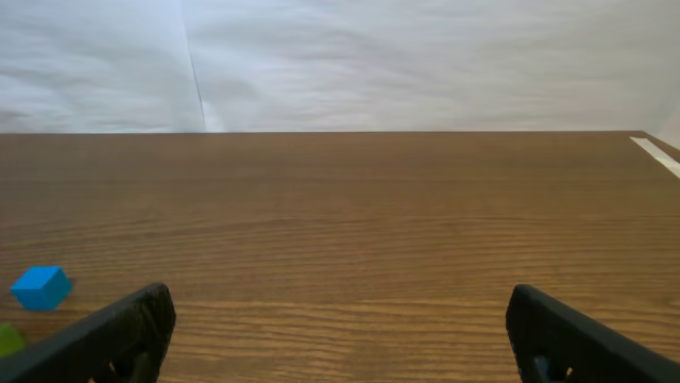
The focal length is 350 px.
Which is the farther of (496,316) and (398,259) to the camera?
(398,259)

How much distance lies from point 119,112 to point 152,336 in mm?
652

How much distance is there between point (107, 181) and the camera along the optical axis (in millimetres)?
492

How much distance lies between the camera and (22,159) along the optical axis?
54.8cm

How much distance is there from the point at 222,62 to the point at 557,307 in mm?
595

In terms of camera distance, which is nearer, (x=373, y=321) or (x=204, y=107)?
(x=373, y=321)

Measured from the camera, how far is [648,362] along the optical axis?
6.0cm

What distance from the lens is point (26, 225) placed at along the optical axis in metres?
0.41

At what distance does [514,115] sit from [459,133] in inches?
3.99

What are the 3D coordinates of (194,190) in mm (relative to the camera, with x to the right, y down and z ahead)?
(-194, -6, 471)

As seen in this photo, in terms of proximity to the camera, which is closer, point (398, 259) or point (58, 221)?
point (398, 259)

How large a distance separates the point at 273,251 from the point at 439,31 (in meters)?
0.42

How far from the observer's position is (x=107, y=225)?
0.41 metres

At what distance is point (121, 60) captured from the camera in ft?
1.85

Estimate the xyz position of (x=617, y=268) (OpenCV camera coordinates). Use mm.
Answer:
(279, 73, 344)

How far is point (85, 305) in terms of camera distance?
1.015 feet

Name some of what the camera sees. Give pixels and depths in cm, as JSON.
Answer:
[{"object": "wood-grain tabletop", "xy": [351, 214], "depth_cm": 42.6}]

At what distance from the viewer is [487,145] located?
23.10 inches
